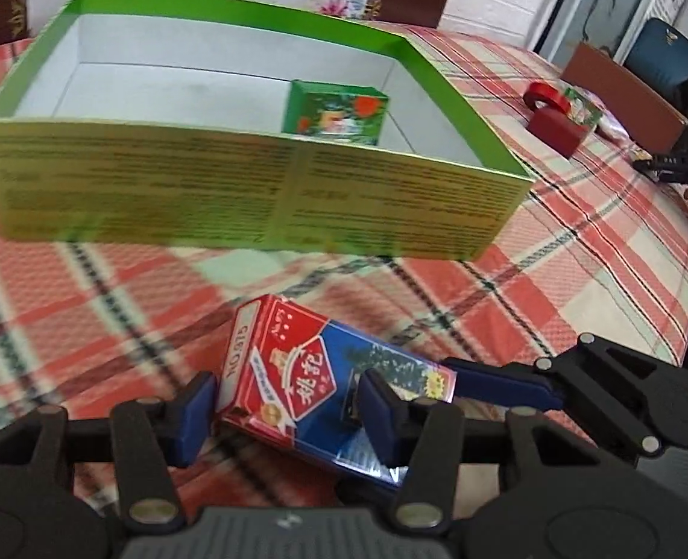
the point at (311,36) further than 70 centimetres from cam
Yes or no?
no
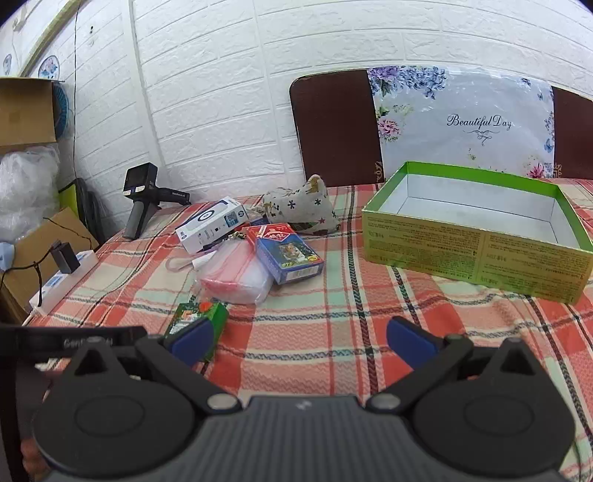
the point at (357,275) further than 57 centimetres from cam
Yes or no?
no
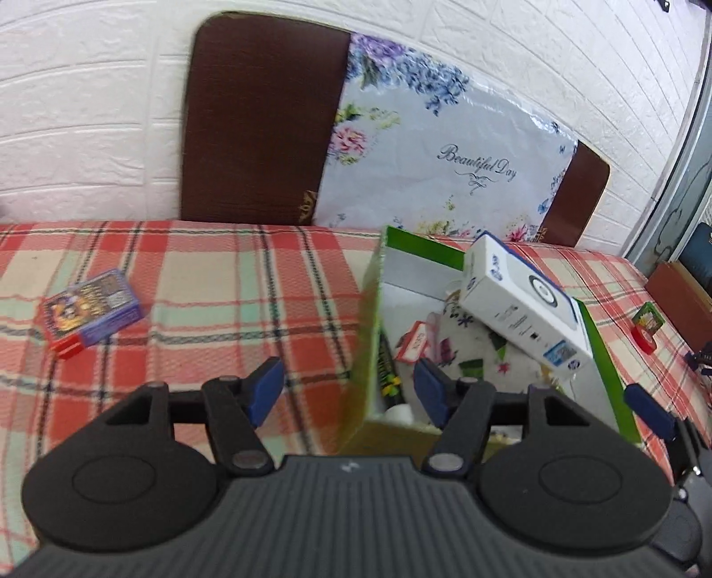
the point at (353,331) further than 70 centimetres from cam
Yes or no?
no
